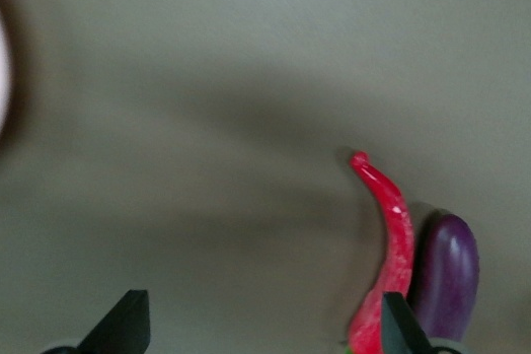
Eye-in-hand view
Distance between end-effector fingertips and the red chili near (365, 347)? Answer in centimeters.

Approximately 16.5 centimeters.

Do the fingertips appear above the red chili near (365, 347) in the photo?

Yes.

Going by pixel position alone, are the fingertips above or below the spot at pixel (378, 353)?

Above.

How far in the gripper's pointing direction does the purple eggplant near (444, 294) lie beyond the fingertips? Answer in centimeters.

Roughly 10.7 centimeters.

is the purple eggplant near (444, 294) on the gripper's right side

Yes

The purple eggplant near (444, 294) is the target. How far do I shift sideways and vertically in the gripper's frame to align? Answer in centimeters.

Right by 11.8 centimeters; down by 4.8 centimeters.

